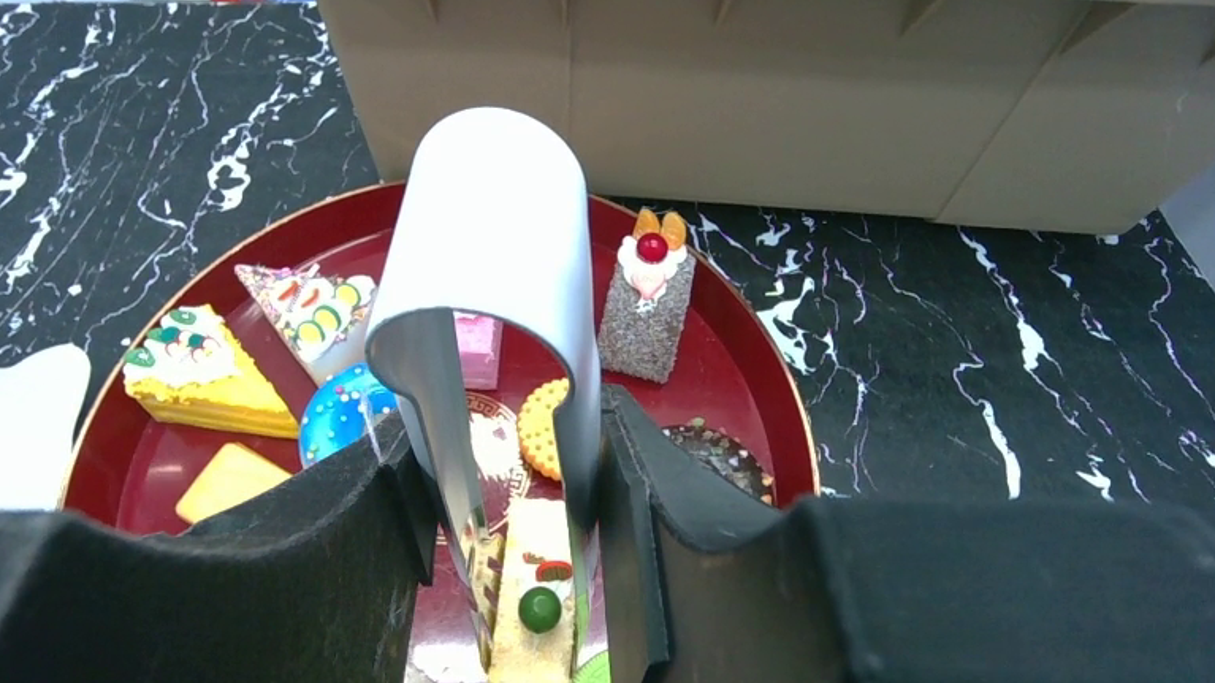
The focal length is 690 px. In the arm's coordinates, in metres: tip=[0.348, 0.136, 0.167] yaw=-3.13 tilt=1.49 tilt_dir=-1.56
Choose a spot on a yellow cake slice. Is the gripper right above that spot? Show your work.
Yellow cake slice: pixel (197, 384)
Where the gripper would land: (539, 556)
Error right in the picture: about -0.141 m
Error up in the picture: about 0.071 m
Picture right, in the arm's axes = (cos(yaw), sin(yaw)) = (cos(-3.13), sin(-3.13)) = (-1.000, -0.012)
Picture up, in the arm's axes = (-sin(yaw), cos(yaw)) = (0.012, -1.000)
Move = error right * picture right + error up * picture up = -0.141 * (-1.000, -0.012) + 0.071 * (0.012, -1.000) = (0.142, -0.069) m
New position = tip + move = (0.348, 0.136) + (0.142, -0.069) = (0.490, 0.067) m
Length of the move = sqrt(0.142^2 + (-0.069)^2) = 0.158 m
Lined up (within 0.02 m)? 0.158 >= 0.02, so no
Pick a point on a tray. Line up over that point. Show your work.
Tray: pixel (141, 455)
Where the gripper would land: (539, 556)
Error right in the picture: about -0.176 m
Error up in the picture: about 0.054 m
Picture right, in the arm's axes = (cos(yaw), sin(yaw)) = (cos(-3.13), sin(-3.13)) = (-1.000, -0.012)
Picture up, in the arm's axes = (-sin(yaw), cos(yaw)) = (0.012, -1.000)
Move = error right * picture right + error up * picture up = -0.176 * (-1.000, -0.012) + 0.054 * (0.012, -1.000) = (0.177, -0.052) m
New position = tip + move = (0.348, 0.136) + (0.177, -0.052) = (0.525, 0.084) m
Length of the move = sqrt(0.177^2 + (-0.052)^2) = 0.184 m
Already lined up (within 0.02 m)? 0.184 >= 0.02, so no
